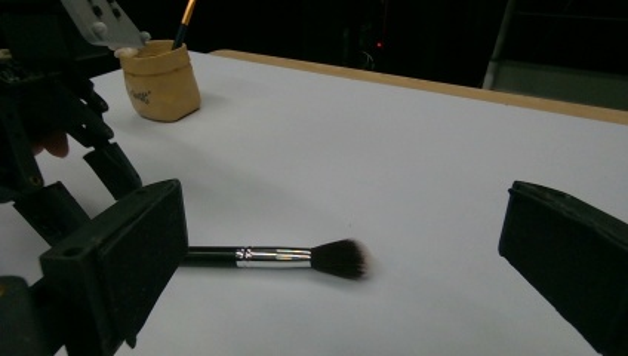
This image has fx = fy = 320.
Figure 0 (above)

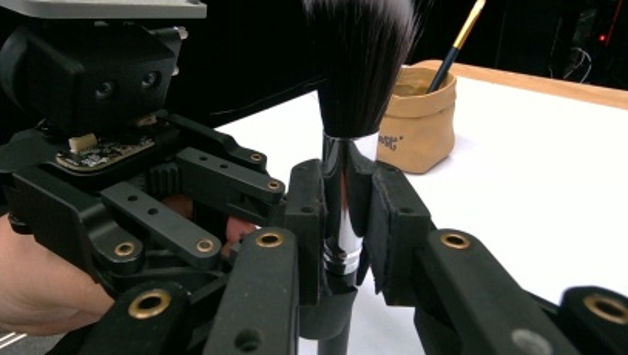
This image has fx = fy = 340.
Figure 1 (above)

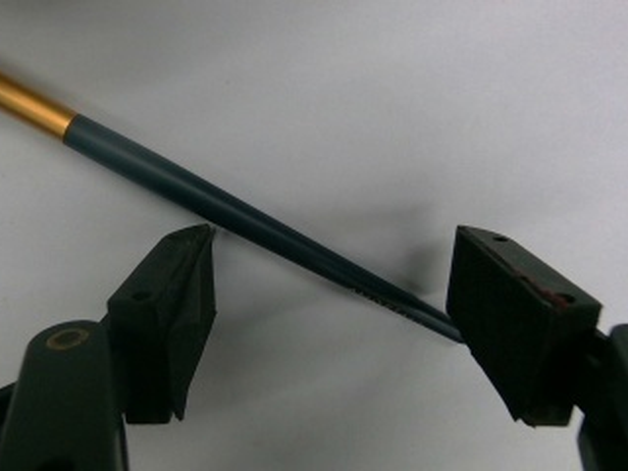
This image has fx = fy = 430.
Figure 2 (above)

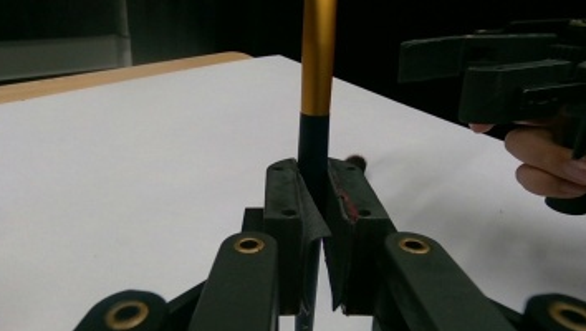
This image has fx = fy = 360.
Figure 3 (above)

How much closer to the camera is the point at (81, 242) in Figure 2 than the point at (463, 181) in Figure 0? 16.0 cm
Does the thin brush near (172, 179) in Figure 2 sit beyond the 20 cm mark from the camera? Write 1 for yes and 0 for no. 0
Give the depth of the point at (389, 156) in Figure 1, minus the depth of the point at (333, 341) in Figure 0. 15.1 cm
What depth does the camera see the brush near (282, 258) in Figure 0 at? 19.1 cm
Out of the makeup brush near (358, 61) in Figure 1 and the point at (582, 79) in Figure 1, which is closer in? the makeup brush near (358, 61) in Figure 1
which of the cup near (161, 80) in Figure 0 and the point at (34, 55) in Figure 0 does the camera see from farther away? the cup near (161, 80) in Figure 0
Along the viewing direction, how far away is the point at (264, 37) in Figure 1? 85.1 cm
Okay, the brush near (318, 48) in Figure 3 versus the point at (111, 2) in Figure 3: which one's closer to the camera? the brush near (318, 48) in Figure 3
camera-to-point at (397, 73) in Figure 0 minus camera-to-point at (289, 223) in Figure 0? 158.9 cm
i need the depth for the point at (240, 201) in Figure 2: 10.0 cm
